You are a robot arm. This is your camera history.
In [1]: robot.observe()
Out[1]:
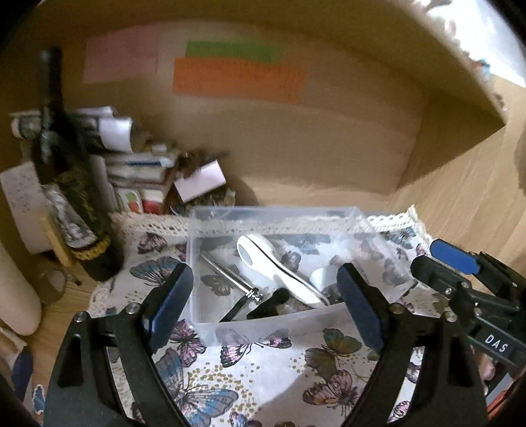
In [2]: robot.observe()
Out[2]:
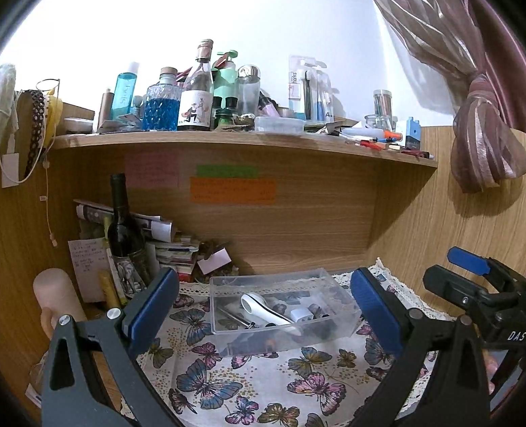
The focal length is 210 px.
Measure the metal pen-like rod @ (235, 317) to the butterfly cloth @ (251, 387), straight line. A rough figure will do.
about 7 inches
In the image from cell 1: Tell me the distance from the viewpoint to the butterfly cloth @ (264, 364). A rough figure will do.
about 7 inches
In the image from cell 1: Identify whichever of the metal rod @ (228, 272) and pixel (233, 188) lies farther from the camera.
pixel (233, 188)
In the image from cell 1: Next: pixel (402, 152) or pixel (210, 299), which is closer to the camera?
pixel (210, 299)
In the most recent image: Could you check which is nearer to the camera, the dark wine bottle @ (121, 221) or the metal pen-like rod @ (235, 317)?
the dark wine bottle
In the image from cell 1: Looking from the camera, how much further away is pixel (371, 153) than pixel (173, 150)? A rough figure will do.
about 4 inches
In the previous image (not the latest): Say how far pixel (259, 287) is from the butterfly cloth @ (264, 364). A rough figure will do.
about 4 inches
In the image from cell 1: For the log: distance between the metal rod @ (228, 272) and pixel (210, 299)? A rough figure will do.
about 2 inches
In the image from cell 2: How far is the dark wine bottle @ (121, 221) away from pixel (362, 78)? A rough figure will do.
about 28 inches
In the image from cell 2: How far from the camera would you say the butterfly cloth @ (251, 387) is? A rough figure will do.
about 9 inches
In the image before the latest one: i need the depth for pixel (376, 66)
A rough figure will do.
about 11 inches
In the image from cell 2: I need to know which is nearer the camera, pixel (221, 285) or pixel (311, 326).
pixel (311, 326)
